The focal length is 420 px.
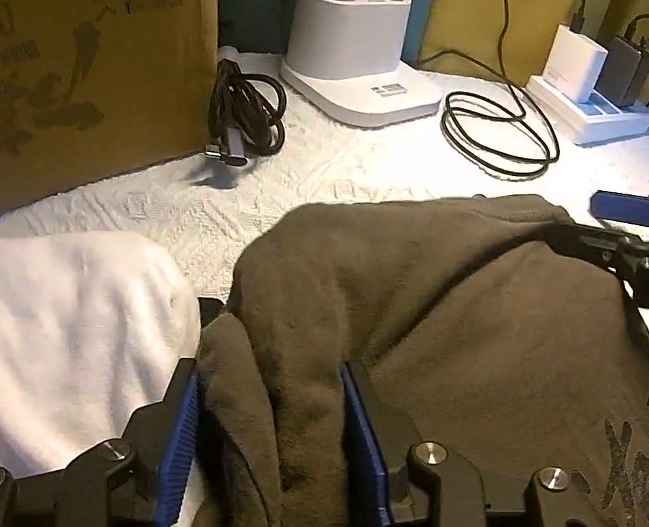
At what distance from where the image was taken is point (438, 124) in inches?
10.93

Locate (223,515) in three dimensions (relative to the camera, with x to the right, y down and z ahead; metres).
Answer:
(-0.025, 0.066, 0.094)

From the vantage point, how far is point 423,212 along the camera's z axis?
16.4 centimetres

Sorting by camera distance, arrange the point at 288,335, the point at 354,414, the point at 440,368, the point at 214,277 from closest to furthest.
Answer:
1. the point at 354,414
2. the point at 288,335
3. the point at 440,368
4. the point at 214,277

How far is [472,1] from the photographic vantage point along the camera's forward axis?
0.939 feet

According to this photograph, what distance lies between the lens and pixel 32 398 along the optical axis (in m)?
0.095

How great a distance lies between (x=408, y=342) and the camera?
5.57 inches

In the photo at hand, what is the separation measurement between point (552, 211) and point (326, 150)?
13.1cm

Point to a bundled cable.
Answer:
(245,114)

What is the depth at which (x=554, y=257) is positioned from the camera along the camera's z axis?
7.18 inches

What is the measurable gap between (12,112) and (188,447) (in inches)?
6.23

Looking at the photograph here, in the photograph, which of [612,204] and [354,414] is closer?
[354,414]

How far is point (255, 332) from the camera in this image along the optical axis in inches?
4.69

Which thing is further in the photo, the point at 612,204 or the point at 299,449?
the point at 612,204

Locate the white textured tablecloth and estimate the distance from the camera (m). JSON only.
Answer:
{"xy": [340, 182], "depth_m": 0.222}

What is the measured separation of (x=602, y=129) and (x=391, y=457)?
0.368 metres

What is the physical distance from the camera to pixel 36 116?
0.147m

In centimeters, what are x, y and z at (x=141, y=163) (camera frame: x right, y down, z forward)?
(-9.5, -5.3, 20.2)

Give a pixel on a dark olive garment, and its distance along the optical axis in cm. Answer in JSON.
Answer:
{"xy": [443, 306], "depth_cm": 15.0}

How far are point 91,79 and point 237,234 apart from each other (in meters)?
0.098
